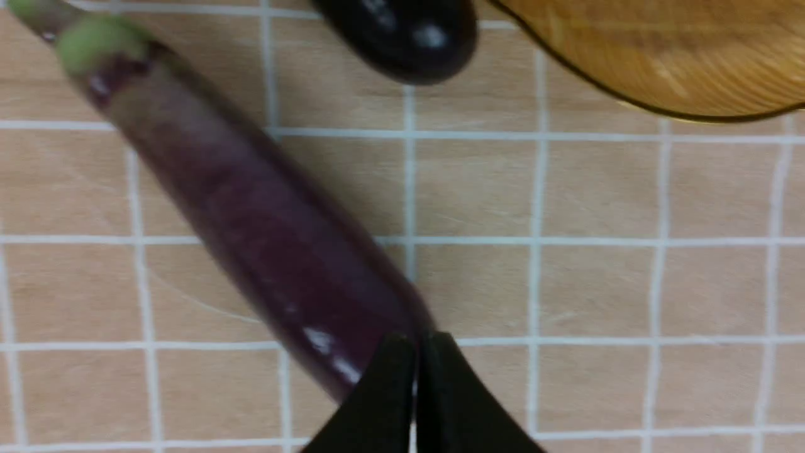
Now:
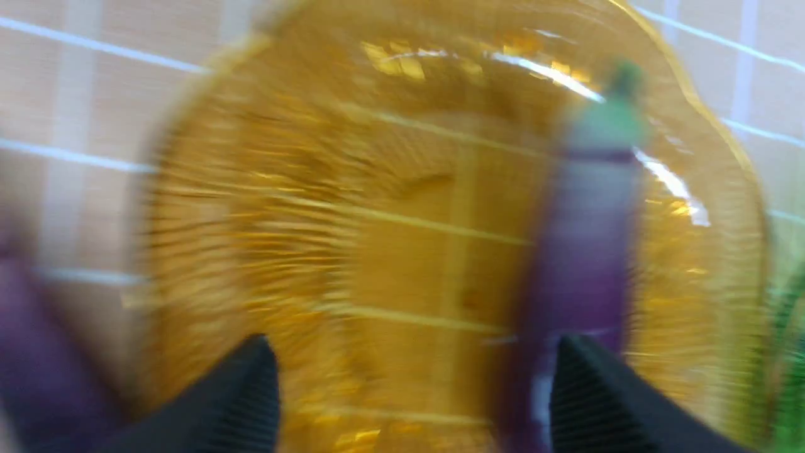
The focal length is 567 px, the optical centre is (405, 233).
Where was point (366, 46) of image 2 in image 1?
out of view
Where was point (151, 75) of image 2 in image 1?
out of view
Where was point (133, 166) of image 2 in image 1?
out of view
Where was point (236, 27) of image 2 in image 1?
out of view
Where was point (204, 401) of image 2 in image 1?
on the gripper
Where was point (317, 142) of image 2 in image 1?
out of view
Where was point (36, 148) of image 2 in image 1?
out of view
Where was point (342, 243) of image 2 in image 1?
out of view
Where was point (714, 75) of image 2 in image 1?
out of view
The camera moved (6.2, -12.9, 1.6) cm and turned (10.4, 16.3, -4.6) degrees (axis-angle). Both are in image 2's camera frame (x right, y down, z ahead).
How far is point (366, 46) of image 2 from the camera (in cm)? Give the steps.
Same point in image 1: out of view, so can't triangulate
Depth ≈ 20.1 cm
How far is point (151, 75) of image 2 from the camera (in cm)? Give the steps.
Same point in image 1: out of view, so can't triangulate
Depth ≈ 19.8 cm
